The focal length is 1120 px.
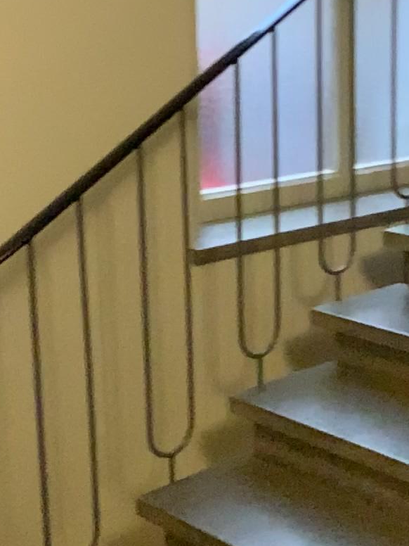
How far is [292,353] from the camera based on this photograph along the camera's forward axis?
11.0 feet

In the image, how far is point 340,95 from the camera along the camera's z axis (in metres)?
3.25

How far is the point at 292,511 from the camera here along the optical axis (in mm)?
2619

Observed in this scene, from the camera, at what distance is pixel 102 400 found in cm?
297

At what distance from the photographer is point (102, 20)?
2776mm

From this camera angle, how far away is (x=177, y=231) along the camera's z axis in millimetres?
3057

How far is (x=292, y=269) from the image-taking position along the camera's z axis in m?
3.33
